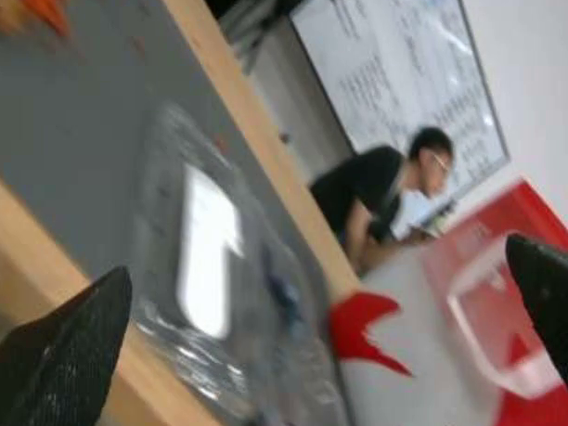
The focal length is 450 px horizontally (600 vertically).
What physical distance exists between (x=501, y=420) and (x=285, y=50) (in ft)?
8.342

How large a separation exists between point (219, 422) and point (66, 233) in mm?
130

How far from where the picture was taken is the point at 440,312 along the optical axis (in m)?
0.531

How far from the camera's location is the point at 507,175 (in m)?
3.015

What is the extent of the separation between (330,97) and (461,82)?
815 millimetres

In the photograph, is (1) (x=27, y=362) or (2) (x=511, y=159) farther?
(2) (x=511, y=159)

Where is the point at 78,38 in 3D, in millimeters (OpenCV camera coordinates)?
(-152, -97, 332)

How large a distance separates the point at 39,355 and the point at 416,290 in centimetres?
53.1

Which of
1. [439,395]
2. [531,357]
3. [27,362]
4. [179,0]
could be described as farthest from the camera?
[179,0]

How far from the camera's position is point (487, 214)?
55.9cm

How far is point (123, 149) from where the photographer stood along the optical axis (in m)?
0.325

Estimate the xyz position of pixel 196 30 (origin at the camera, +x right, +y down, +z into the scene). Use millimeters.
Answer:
(-133, -209, 687)

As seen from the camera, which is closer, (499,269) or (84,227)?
(84,227)

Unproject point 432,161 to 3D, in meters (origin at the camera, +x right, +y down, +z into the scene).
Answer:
(0.687, -0.176, 2.085)

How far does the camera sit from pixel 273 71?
2868 millimetres

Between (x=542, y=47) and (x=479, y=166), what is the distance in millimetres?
655

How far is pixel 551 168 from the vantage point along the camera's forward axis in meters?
3.023

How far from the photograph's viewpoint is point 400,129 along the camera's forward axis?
2871 millimetres

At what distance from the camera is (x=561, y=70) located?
274.7 centimetres

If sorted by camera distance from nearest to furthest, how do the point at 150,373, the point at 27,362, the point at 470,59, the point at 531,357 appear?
1. the point at 27,362
2. the point at 150,373
3. the point at 531,357
4. the point at 470,59

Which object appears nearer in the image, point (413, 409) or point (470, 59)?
point (413, 409)

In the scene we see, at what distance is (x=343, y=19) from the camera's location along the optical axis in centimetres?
253.6

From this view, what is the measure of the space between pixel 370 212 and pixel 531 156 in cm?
152.0
